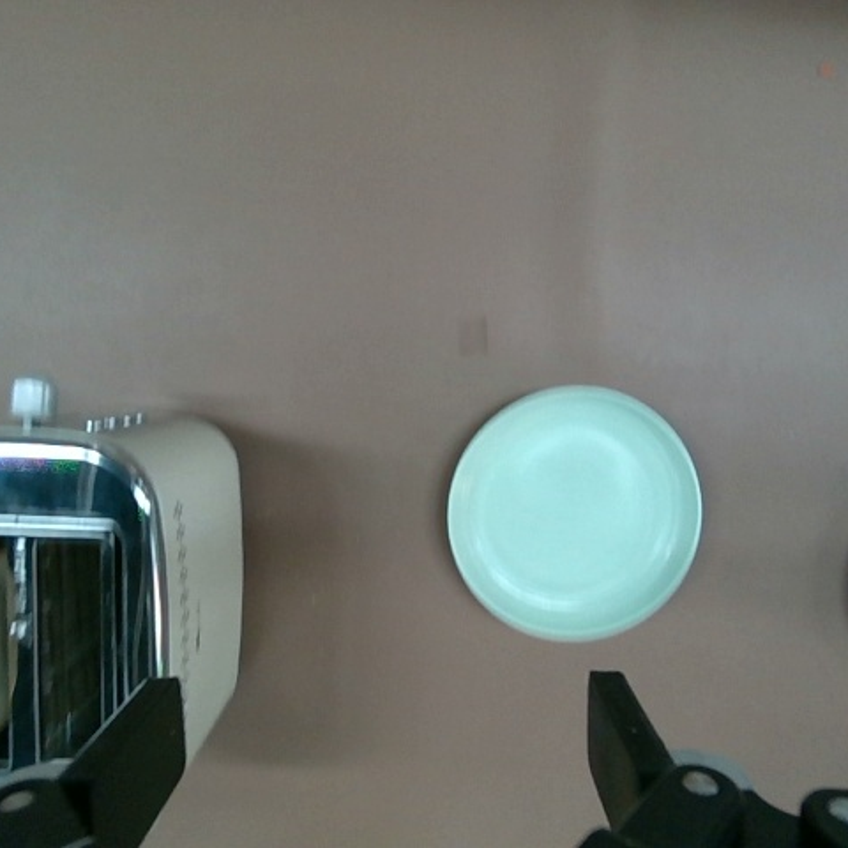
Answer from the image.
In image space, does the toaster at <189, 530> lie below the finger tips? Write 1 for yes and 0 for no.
0.
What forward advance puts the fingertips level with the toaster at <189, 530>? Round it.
0.25 metres.
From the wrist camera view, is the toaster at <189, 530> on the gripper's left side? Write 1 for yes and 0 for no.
1
